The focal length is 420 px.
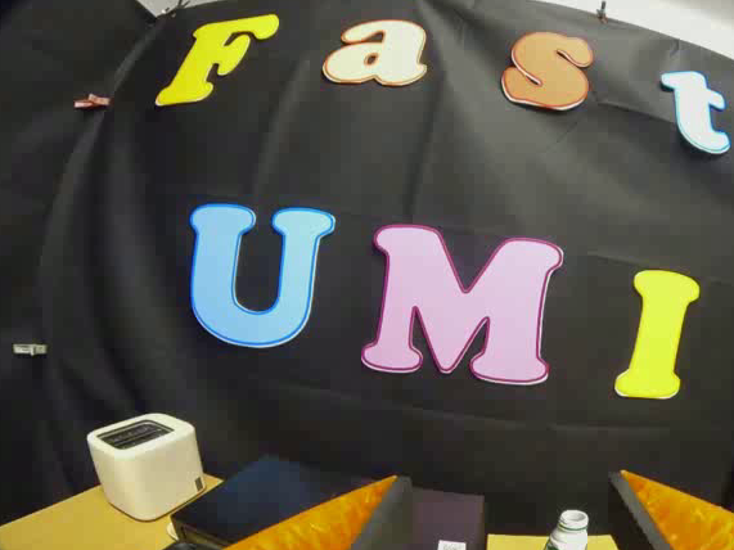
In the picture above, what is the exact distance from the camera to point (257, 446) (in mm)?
824

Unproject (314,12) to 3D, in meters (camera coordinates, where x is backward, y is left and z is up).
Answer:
(-0.913, 0.221, 0.784)

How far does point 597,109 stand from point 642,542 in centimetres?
94.1

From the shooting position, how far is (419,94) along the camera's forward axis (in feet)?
2.71

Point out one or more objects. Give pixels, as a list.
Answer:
- cream-white box-shaped appliance (145,464)

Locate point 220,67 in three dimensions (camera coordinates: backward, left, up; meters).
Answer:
(-0.946, 0.447, 0.612)

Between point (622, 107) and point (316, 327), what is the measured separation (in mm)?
845

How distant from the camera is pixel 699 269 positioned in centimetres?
67.6

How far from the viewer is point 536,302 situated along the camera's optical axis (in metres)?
0.74

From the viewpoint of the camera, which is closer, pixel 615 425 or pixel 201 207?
pixel 615 425

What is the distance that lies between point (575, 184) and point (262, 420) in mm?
847

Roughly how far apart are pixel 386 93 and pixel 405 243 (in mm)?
387

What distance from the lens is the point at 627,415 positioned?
676mm

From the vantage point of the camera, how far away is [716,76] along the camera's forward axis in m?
0.70

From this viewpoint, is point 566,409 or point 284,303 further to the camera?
point 284,303

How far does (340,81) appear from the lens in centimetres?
86.5

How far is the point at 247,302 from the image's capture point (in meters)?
0.85
